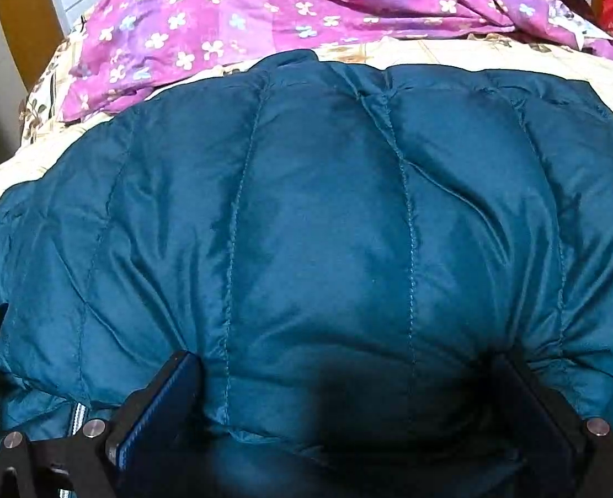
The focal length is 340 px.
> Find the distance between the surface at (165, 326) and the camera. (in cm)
11.5 cm
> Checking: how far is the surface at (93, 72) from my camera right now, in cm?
54.9 cm
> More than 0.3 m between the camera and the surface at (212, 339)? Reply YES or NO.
NO
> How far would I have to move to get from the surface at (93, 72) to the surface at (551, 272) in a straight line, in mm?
804 mm
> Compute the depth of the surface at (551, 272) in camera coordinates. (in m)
0.097 m
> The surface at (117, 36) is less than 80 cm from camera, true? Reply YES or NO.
YES
